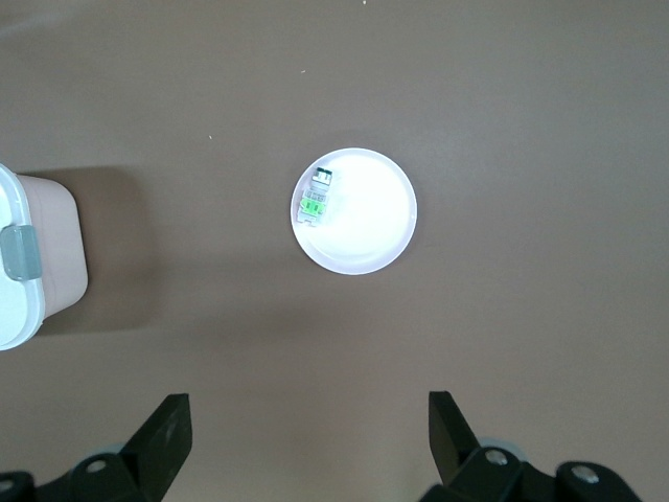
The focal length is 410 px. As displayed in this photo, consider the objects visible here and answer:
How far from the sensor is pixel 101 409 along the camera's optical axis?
0.663 metres

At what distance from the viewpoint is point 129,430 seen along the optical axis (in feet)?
2.183

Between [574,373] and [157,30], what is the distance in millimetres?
822

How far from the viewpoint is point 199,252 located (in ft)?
2.053

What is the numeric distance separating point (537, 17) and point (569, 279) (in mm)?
386

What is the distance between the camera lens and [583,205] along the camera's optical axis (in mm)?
600

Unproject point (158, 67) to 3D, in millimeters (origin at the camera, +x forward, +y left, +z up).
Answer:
(593, 264, 274)

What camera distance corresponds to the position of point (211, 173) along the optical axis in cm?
61.0

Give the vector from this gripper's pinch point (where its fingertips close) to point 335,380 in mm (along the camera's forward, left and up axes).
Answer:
(482, -8, -144)

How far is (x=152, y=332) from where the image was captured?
0.644 m

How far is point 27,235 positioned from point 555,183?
709 mm

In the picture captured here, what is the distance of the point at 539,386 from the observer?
638mm

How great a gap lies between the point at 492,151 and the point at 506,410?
40.8 centimetres

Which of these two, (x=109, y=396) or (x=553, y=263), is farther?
(x=109, y=396)

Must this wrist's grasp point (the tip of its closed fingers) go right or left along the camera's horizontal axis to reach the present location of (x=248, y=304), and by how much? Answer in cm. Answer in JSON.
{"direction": "left", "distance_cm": 12.8}

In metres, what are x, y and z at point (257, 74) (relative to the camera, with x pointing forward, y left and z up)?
(0.590, 0.116, 0.261)

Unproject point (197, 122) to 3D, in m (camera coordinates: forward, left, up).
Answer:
(0.601, 0.209, 0.194)

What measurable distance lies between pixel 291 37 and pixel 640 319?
2.228ft

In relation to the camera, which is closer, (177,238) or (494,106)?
(494,106)

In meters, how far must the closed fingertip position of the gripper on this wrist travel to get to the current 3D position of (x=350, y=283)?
0.463

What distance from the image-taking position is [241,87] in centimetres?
59.3

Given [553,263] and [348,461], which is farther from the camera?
[348,461]

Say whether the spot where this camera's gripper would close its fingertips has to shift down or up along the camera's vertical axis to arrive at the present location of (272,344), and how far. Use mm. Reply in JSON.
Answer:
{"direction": "down", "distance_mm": 86}

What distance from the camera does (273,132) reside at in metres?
0.601

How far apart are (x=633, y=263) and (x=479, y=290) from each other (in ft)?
0.777
